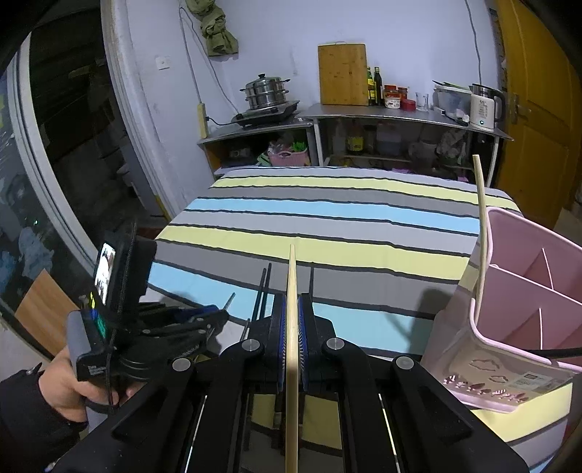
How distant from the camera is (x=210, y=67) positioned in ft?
3.666

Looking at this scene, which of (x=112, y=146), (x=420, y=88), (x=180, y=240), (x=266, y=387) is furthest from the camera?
(x=112, y=146)

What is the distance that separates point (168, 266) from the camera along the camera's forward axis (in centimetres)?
34.1

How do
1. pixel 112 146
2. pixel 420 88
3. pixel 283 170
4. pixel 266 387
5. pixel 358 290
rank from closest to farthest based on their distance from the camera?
pixel 266 387 → pixel 358 290 → pixel 283 170 → pixel 420 88 → pixel 112 146

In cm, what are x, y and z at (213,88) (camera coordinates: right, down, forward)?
(-52.8, -108.0, 121.7)

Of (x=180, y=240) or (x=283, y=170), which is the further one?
(x=283, y=170)

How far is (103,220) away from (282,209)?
3106mm

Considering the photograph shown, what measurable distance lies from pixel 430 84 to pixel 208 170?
159.4 centimetres

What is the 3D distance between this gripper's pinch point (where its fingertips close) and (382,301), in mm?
147

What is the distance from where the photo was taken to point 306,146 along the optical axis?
45.05 inches

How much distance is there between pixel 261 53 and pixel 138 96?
0.891 meters

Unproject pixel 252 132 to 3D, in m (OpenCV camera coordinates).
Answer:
(-0.197, -0.604, 1.105)

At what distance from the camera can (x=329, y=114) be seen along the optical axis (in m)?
0.985

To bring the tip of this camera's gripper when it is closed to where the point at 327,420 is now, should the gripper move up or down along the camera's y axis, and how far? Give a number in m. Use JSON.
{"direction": "down", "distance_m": 0.118}

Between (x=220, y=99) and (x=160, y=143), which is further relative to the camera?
(x=220, y=99)

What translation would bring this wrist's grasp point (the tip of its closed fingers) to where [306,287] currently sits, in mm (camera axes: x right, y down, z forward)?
(19, 17, 138)

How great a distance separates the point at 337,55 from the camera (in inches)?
39.72

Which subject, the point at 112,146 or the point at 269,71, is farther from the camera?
the point at 112,146

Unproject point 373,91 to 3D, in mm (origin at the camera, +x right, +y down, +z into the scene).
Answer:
(526, -944, 1086)

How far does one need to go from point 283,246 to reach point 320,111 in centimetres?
106.6

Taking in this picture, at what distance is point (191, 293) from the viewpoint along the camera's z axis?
291mm

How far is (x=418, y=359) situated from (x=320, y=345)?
0.165m

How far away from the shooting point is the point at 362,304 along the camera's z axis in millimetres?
233

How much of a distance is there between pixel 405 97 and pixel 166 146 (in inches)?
57.64

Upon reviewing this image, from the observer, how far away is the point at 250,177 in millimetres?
549

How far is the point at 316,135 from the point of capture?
1.061m

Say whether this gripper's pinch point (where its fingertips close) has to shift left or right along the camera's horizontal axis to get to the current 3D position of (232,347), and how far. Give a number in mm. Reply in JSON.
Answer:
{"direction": "left", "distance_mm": 22}
